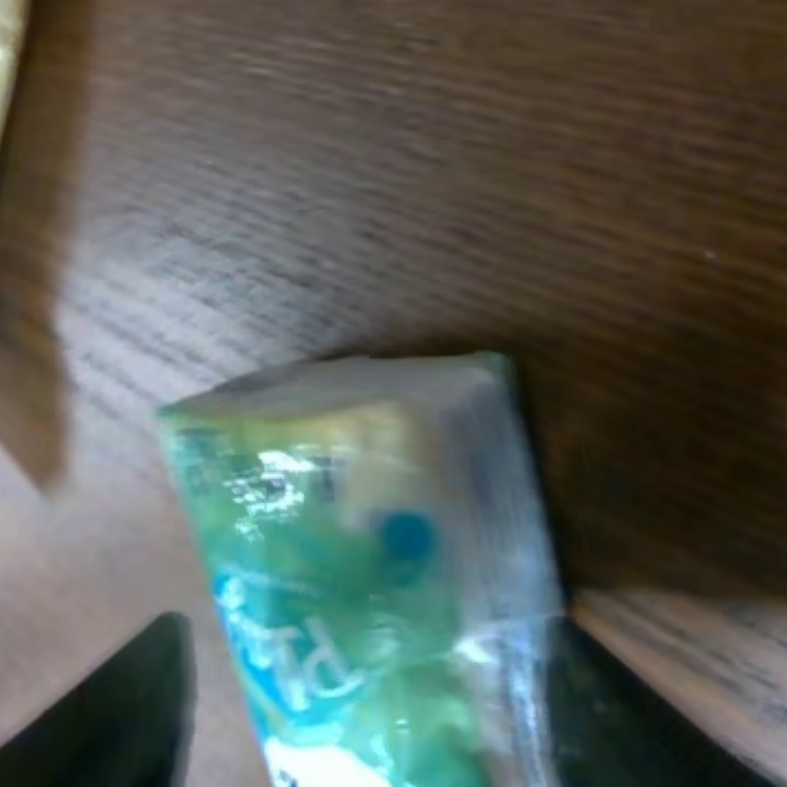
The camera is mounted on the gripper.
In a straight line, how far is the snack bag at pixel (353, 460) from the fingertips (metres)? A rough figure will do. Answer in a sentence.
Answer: The gap between the jaw tips and the snack bag at pixel (353, 460) is about 0.03 m.
